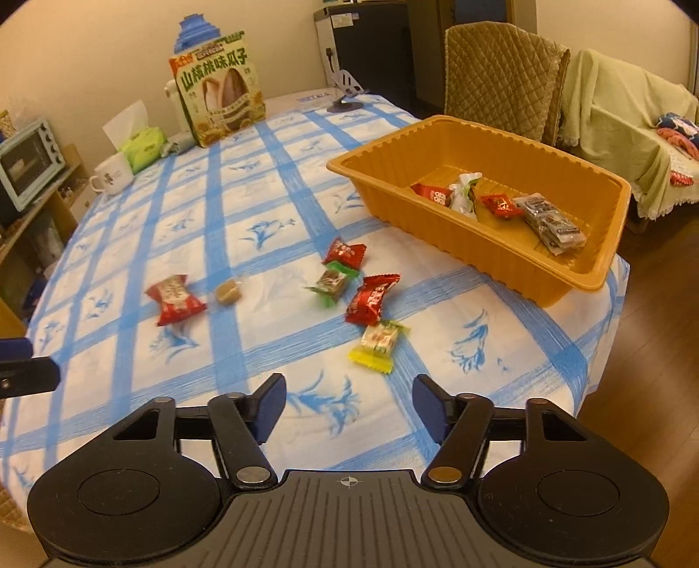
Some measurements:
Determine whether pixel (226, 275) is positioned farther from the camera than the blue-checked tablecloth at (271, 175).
No
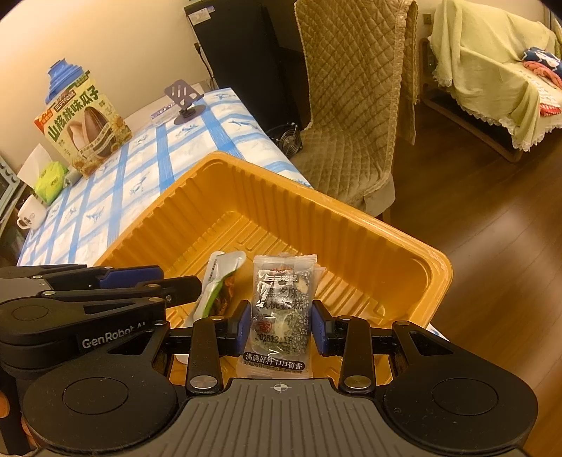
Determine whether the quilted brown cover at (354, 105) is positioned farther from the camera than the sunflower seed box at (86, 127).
Yes
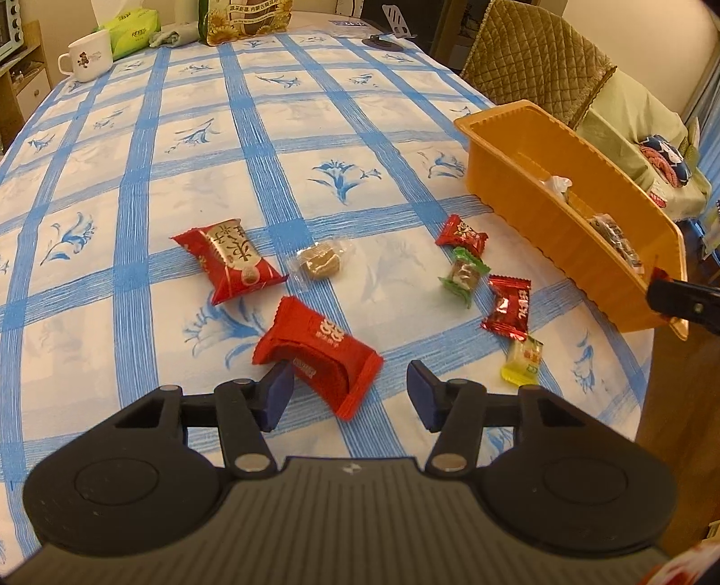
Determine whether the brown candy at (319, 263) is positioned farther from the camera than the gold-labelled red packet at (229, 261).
Yes
